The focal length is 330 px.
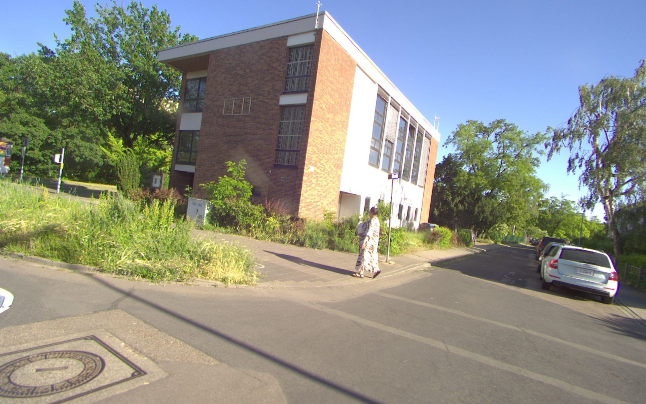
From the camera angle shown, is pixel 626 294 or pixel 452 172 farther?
pixel 452 172

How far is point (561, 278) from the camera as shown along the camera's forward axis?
961 cm

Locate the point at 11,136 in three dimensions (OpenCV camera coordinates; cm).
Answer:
(-4137, -942, 4388)

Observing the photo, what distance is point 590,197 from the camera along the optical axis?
23.4 m

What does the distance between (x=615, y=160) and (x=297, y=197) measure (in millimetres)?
17069

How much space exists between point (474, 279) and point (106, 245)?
9.84 metres

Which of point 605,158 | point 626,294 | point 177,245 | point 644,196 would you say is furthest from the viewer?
point 644,196

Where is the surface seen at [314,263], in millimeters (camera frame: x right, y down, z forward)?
(-267, 1387, 9137)

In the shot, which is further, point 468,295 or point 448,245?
point 448,245

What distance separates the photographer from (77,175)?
176 feet

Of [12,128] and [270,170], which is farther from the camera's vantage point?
[12,128]

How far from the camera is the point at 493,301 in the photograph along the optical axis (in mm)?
7493

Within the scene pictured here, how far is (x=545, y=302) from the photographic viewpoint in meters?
8.30

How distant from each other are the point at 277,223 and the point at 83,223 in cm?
655

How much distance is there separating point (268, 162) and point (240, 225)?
5.63 metres

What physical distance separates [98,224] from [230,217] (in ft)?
21.3

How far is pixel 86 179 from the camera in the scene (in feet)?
178

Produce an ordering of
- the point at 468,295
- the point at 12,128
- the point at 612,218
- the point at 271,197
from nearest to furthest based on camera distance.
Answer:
the point at 468,295
the point at 271,197
the point at 612,218
the point at 12,128

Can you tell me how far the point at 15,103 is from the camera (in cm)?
4380

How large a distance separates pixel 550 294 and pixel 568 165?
18.8 metres

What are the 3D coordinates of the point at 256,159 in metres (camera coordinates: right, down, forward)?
(-3.57, -2.61, 17.41)

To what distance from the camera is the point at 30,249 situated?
19.2ft

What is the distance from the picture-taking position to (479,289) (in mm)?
8806
